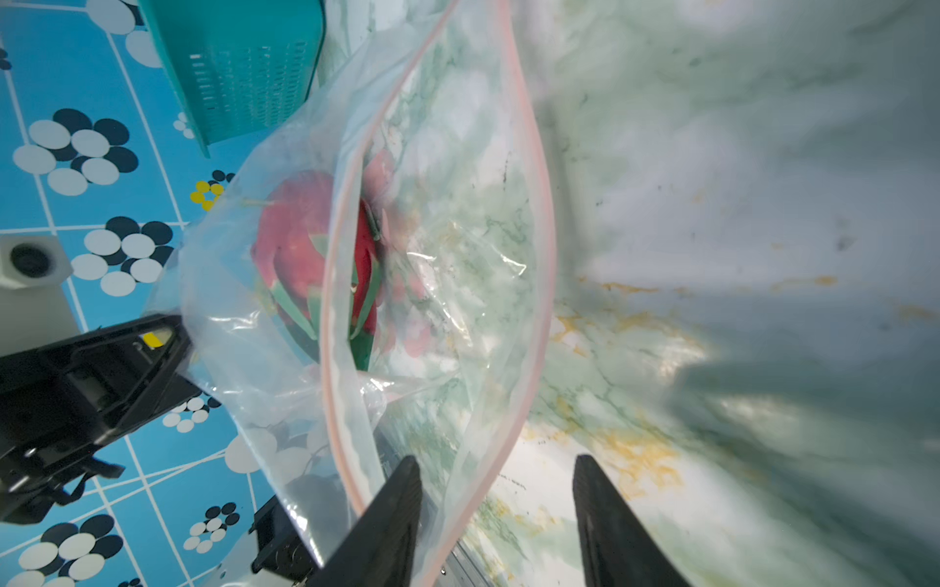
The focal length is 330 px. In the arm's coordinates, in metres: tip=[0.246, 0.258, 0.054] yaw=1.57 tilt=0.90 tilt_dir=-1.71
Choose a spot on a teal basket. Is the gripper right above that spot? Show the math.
Teal basket: at (236, 50)
Spot straight below the gripper: (591, 403)
Gap right in the image ≈ -0.275 m
Gap up in the image ≈ 0.148 m
Image right, in the arm's axes = (cos(yaw), sin(yaw)) = (cos(1.57), sin(1.57)) = (0.001, 1.000)
Image up, in the arm's axes = (-sin(yaw), cos(yaw)) = (-1.000, 0.001)
Move = gap right × image right + gap up × image up = -0.275 × (0.001, 1.000) + 0.148 × (-1.000, 0.001) = (-0.148, -0.275) m
Target = tip + move = (0.246, 0.258) + (-0.148, -0.275) = (0.098, -0.017) m
Length of the move = √((-0.148)² + (-0.275)²) = 0.312 m
Lined up (within 0.02 m)? 0.312 ≥ 0.02, so no
